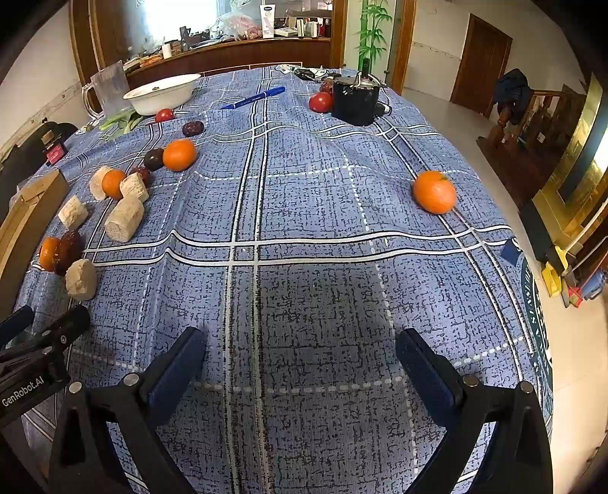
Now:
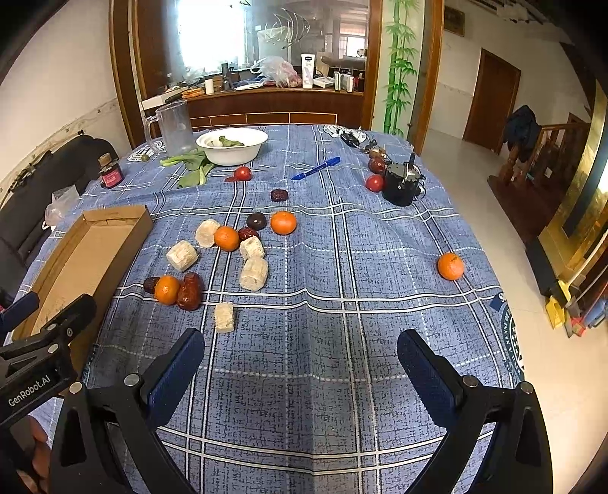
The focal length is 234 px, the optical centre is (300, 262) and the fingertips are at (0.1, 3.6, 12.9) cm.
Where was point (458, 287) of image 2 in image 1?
[446, 224]
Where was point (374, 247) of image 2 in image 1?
[302, 167]
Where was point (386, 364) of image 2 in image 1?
[295, 364]
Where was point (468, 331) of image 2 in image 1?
[467, 300]
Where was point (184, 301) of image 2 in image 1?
[55, 264]
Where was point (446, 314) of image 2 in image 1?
[425, 267]
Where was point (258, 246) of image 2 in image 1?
[134, 183]
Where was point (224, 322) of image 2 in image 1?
[73, 285]
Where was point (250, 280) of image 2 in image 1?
[114, 227]
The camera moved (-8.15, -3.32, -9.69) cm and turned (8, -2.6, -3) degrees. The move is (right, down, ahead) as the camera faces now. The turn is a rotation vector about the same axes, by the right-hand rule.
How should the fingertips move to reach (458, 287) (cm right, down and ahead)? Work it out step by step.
Match in image 1: (446, 224)
Lens distortion: too large to triangulate
Depth ~ 24.3 cm
Right of the camera ~ 19.8 cm
Down from the camera ~ 3.1 cm
Offset = (right, down, depth) - fingertips = (19.8, 3.1, 24.3) - (0.1, 3.6, 12.9) = (19.7, -0.5, 11.4) cm
Between the fingers? no
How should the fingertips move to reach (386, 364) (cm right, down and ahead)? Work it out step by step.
Match in image 1: (295, 364)
Lens distortion: too large to triangulate
Depth ~ 19.4 cm
Right of the camera ~ 8.1 cm
Down from the camera ~ 9.7 cm
Offset = (right, down, depth) - fingertips = (8.1, 9.7, 19.4) - (0.1, 3.6, 12.9) = (8.0, 6.1, 6.5) cm
Between the fingers? no
